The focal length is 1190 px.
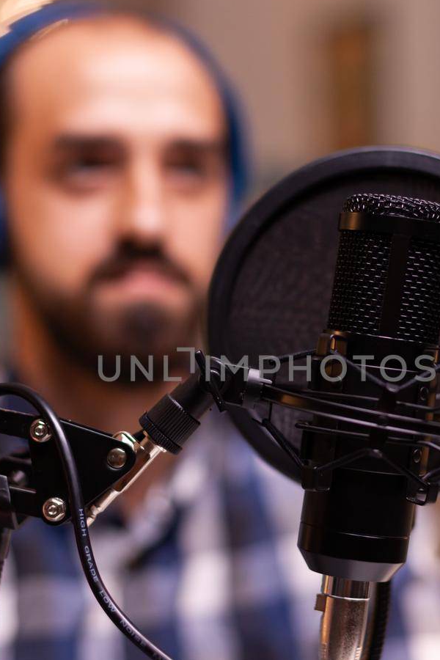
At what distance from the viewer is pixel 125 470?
433mm

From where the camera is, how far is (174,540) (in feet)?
3.42

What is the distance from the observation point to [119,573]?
101 centimetres

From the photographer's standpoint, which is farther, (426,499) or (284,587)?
(284,587)

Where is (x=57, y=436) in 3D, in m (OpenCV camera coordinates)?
(-0.06, 0.04, 0.44)

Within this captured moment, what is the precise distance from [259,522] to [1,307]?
1392mm

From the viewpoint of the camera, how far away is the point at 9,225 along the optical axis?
41.2 inches

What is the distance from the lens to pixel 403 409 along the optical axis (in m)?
0.40

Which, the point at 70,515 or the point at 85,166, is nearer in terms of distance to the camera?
the point at 70,515

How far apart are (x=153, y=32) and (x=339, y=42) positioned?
5.95ft

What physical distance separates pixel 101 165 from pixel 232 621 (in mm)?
396

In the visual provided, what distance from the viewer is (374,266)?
1.33 ft

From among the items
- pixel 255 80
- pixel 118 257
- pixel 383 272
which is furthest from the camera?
pixel 255 80

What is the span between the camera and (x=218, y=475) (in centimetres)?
109

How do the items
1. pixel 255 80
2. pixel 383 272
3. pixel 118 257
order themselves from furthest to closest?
pixel 255 80 > pixel 118 257 > pixel 383 272

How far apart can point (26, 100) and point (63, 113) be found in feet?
0.16

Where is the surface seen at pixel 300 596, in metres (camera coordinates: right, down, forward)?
(0.07, 0.23, 1.01)

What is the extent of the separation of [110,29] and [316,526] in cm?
68

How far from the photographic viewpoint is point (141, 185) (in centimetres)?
95

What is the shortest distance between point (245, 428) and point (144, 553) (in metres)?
0.58

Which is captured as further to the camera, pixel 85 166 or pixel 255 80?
pixel 255 80

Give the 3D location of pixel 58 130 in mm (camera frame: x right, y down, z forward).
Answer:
(-132, -162, 981)

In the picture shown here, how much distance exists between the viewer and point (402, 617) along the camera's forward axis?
96 cm
